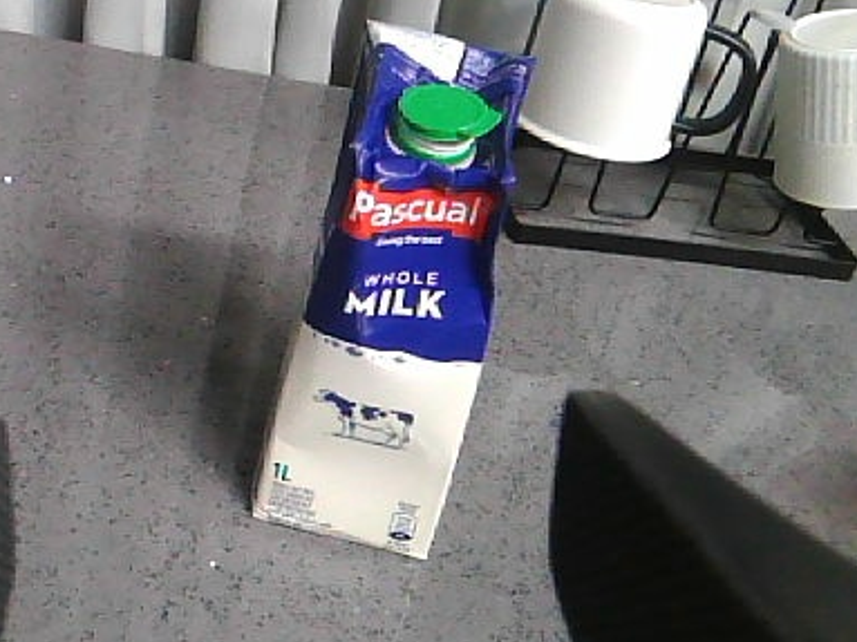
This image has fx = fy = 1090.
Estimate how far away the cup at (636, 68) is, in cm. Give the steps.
Real span ≈ 12.9 cm
Opposite edges: (539, 46), (752, 96)
Span in pixels = sqrt((752 - 539)^2 + (96 - 46)^2) = 219 px
Depth = focal length * real span / span in pixels = 1090 * 12.9 / 219 = 64.2 cm
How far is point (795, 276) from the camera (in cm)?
69.8
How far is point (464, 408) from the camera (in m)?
0.411
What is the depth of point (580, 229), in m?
0.688
